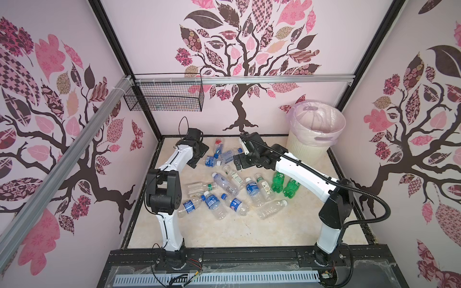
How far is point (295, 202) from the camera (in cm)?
92.1
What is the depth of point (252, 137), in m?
0.62
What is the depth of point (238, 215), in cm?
87.7
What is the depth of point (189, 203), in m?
0.86
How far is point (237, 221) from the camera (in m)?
0.86
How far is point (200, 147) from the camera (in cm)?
90.4
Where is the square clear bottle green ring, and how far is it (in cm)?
(196, 189), 95.3 cm
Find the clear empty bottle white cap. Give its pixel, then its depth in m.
(263, 212), 0.881 m
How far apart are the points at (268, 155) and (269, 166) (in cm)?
4.6
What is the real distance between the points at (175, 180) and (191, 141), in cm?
22.9
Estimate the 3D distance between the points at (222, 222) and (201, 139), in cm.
42.3
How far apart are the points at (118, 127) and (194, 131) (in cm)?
38.3
